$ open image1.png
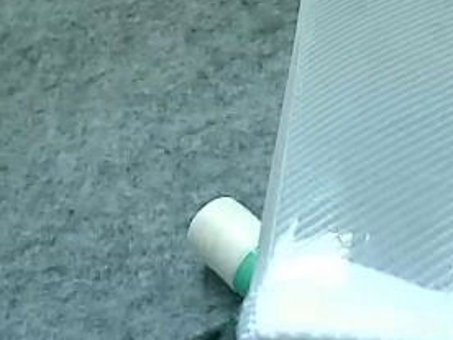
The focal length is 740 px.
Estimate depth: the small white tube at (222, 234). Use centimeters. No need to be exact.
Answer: Approx. 20 cm.
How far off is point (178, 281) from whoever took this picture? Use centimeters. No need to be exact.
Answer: Approx. 22 cm.
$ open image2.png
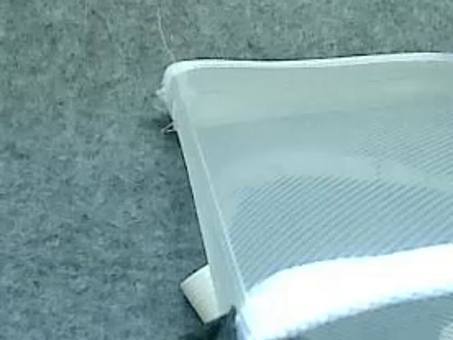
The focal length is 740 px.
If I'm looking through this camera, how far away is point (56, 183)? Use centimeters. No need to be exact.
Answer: Approx. 32 cm.
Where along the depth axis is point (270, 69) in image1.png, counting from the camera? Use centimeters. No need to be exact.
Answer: Approx. 26 cm.
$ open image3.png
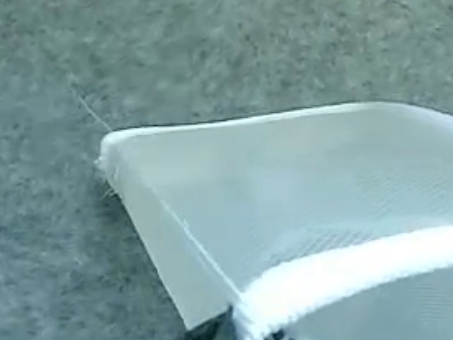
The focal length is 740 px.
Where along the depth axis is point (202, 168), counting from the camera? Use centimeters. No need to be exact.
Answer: Approx. 32 cm.
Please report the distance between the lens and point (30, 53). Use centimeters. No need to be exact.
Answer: Approx. 34 cm.
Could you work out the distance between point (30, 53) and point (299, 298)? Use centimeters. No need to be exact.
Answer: Approx. 25 cm.
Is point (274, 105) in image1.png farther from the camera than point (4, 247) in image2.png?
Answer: No.
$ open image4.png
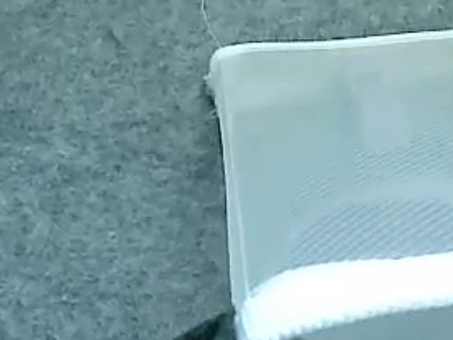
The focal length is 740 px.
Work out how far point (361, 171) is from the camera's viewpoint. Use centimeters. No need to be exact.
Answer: Approx. 28 cm.
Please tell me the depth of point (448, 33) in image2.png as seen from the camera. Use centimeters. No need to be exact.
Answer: Approx. 33 cm.
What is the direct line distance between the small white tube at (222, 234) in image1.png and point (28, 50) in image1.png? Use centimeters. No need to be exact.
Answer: Approx. 14 cm.
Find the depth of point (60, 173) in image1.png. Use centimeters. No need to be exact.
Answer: Approx. 26 cm.
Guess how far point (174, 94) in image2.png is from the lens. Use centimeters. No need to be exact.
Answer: Approx. 32 cm.
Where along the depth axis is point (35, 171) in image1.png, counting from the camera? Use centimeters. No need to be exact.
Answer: Approx. 26 cm.
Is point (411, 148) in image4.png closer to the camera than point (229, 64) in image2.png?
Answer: Yes.
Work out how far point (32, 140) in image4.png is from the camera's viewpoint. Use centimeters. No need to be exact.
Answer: Approx. 31 cm.
